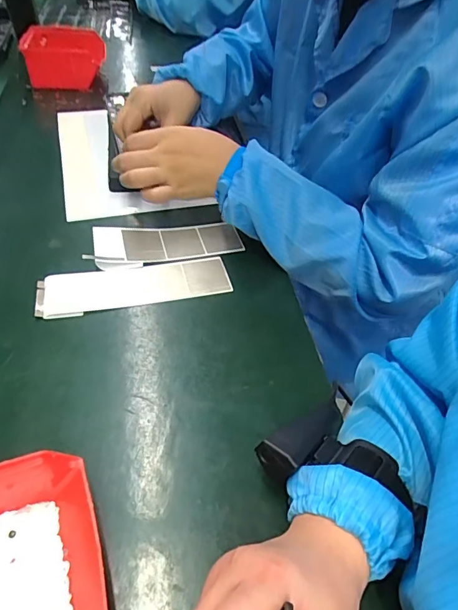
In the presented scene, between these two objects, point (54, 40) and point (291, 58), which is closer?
point (291, 58)

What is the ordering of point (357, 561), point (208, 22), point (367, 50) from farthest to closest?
point (208, 22) > point (367, 50) > point (357, 561)

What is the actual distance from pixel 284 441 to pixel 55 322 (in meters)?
0.25

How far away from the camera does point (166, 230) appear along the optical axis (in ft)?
1.70

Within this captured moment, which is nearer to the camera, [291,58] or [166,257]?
[166,257]

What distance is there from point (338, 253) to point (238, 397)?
0.18 metres

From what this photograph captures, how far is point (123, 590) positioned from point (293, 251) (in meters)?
0.34

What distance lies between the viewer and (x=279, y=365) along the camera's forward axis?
0.40m

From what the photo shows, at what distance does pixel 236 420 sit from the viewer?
0.36 m

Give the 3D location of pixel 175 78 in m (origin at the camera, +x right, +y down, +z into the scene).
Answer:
(-0.070, -0.296, 0.564)

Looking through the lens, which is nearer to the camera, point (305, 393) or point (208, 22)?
point (305, 393)

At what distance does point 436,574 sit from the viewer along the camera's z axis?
0.20m

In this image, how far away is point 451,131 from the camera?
1.222 feet

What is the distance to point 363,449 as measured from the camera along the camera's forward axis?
28.8cm

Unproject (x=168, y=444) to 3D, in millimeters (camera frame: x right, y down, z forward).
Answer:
(-48, 112, 343)

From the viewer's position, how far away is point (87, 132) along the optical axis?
65.5 cm

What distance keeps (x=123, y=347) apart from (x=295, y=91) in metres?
0.45

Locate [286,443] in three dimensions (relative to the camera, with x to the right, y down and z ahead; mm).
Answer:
(40, 98, 303)

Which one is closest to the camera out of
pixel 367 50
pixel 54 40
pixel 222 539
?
pixel 222 539

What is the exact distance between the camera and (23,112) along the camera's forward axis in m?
0.68

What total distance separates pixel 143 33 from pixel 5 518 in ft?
3.49

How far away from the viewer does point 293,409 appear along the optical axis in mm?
369

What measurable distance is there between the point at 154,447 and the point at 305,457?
0.394ft
